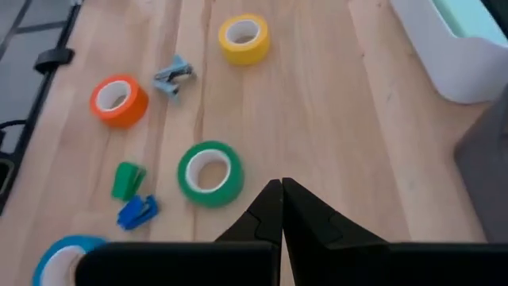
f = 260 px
Input: To centre the grey staple remover in a zoomed-in view, which direction should the view window pan, left or right?
Output: Left
Input: In OpenGL-style texture coordinates with v = 0 at the bottom of the image, which has the greater v, the green roll at (209, 172) or the grey staple remover?
Output: The grey staple remover
Input: If objects are stored in an array ordered by image column, with index 0 at the left, which gets the last index: the small green stapler at (127, 179) or the yellow roll at (243, 37)?
Output: The yellow roll
Input: Which of the green roll at (209, 172) or the small green stapler at (127, 179) does not have the other one to its left, from the camera's view?
Output: The small green stapler
Input: If the small blue stapler at (136, 210) and the yellow roll at (243, 37) exchange spots in this image, where does the yellow roll at (243, 37) sit relative to the small blue stapler at (136, 210), right or left?
Output: Left
Input: Which of the green roll at (209, 172) or the grey staple remover has the larger y coordinate if y increases upward in the image?
Output: The grey staple remover
